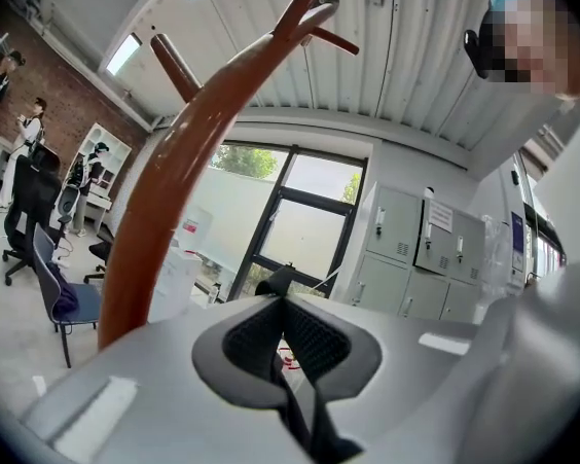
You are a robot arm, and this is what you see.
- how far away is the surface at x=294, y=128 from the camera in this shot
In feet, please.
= 5.5
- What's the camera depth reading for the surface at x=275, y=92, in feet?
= 4.8
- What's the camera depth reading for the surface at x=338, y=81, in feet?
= 3.8
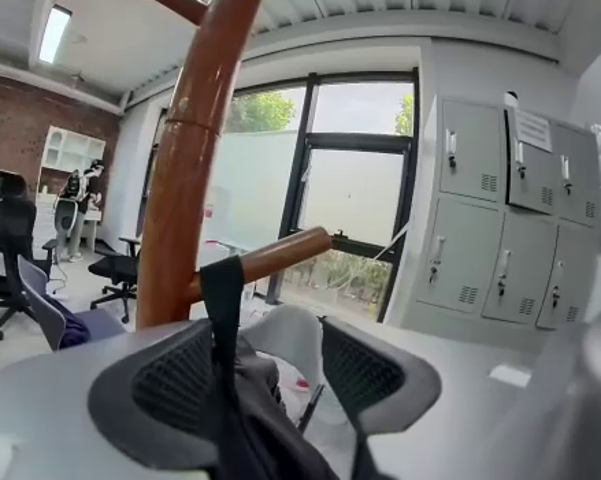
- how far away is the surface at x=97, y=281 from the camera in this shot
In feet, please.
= 5.8
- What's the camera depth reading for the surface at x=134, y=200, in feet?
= 8.5
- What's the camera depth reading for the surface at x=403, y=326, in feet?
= 2.7
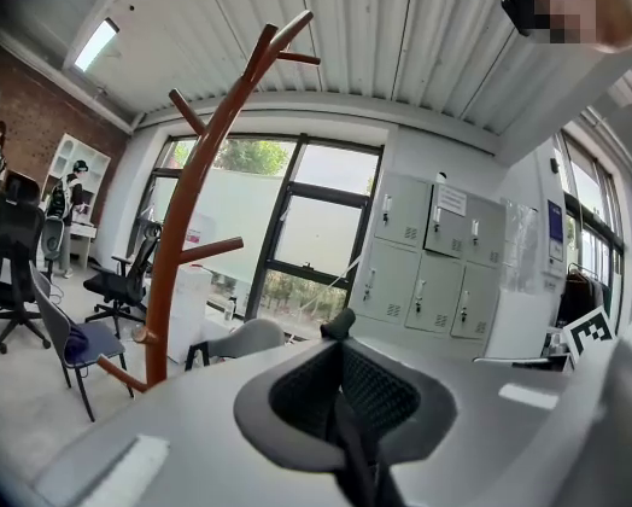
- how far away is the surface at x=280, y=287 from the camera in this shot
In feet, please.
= 6.2
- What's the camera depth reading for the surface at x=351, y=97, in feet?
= 4.9
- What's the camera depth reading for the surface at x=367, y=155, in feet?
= 6.1
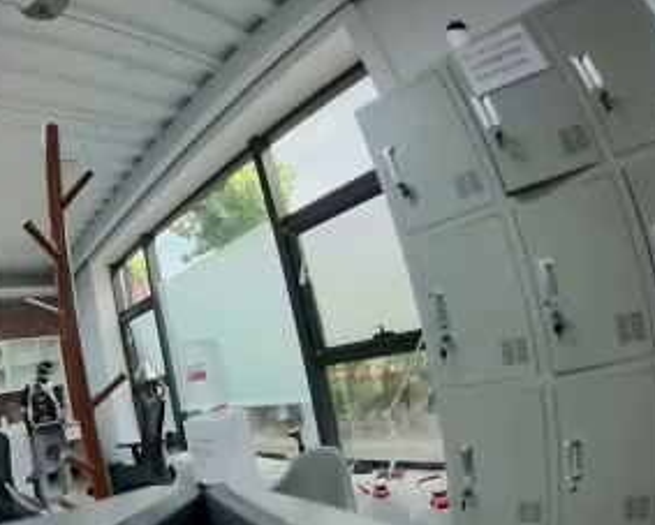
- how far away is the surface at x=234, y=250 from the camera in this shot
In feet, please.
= 8.4
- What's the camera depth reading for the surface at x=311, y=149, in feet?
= 7.3
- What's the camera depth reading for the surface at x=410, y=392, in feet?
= 6.1
